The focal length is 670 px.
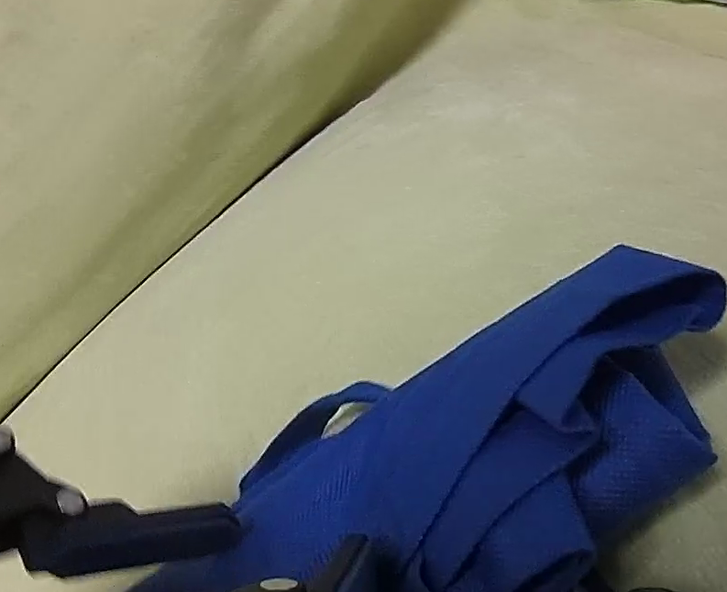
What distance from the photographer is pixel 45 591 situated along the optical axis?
0.295 metres

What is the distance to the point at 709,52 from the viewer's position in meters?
0.326

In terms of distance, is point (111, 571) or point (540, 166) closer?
point (111, 571)

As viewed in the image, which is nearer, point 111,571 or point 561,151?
point 111,571

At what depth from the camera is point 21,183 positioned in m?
0.444

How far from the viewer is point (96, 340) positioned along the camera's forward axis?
479mm

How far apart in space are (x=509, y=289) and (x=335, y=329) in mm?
79

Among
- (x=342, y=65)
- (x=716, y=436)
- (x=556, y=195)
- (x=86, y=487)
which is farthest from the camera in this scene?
(x=342, y=65)

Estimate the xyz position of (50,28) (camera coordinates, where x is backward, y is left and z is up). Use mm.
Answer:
(-410, 217, 188)

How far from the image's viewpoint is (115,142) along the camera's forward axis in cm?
45.0

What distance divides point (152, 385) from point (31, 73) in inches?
9.54

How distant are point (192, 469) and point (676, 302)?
8.36 inches

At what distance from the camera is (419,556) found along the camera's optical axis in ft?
0.368

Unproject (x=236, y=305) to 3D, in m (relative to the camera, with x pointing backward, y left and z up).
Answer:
(-0.361, 0.068, -0.004)

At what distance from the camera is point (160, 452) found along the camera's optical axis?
30.4 centimetres

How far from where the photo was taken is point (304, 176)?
0.448 m

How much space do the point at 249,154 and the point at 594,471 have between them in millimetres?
422

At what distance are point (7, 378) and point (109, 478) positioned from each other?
24.6 cm

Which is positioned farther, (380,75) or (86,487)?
(380,75)

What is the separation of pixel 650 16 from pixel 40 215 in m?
0.435

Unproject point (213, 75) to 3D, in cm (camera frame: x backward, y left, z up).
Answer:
(-44.9, 10.6, 15.3)

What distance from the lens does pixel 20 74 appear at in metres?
0.416

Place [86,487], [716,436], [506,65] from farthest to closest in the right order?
[506,65] > [86,487] > [716,436]
